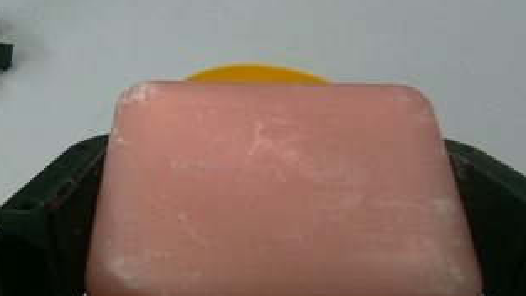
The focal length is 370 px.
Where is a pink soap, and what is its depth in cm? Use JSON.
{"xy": [279, 216], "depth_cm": 6.9}
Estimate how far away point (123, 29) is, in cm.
34.3
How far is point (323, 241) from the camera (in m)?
0.066
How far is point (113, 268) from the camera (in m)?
0.064
